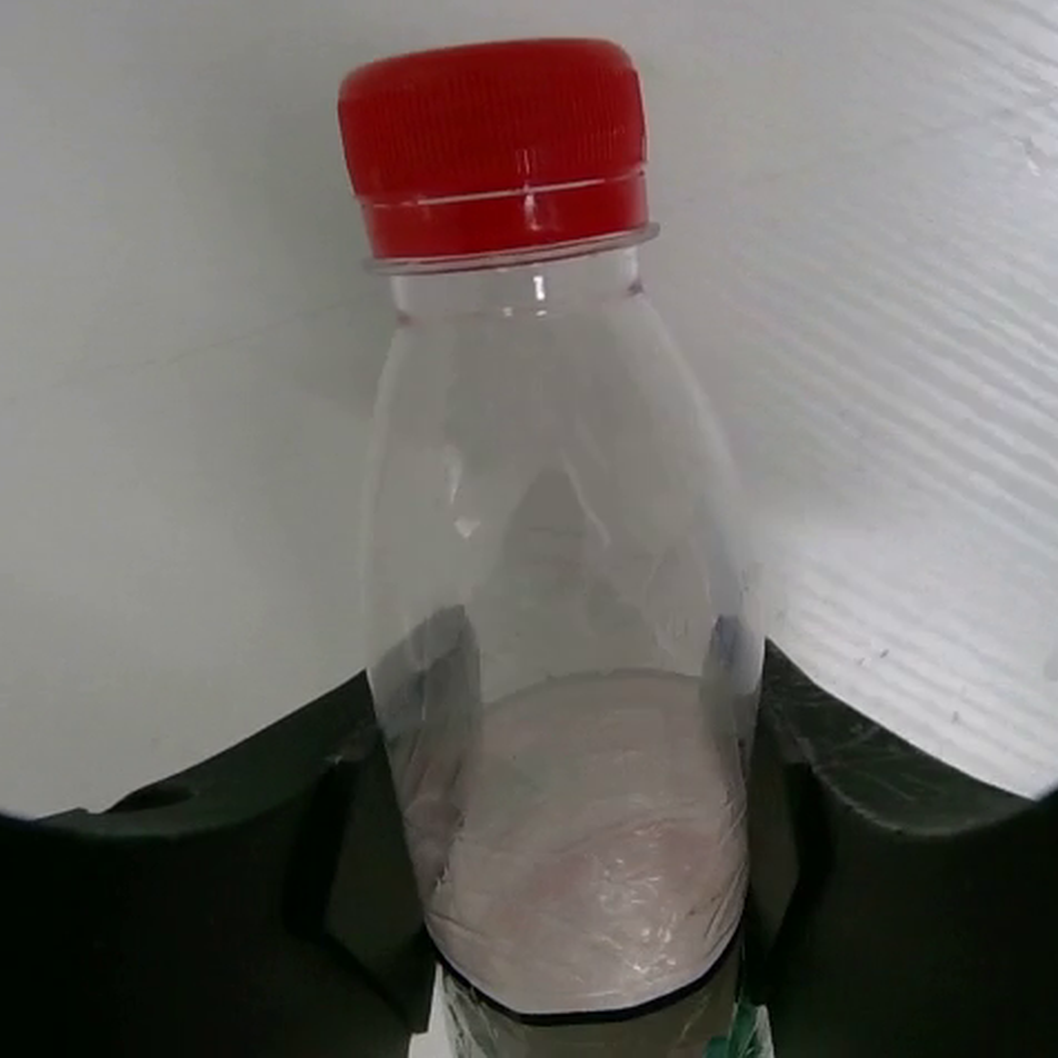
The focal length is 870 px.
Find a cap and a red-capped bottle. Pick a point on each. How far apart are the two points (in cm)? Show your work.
Cap: at (494, 136), depth ≈ 9.7 cm
Red-capped bottle: at (556, 659), depth ≈ 10.6 cm
Difference in the image plane ≈ 6.0 cm
Depth difference = 10.6 - 9.7 = 0.9 cm
Total distance = √(difference in the image plane² + depth difference²) = √(6.0² + 0.9²) = 6.1 cm
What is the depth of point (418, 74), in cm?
9.6
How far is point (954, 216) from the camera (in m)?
0.138
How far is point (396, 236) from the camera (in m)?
0.103
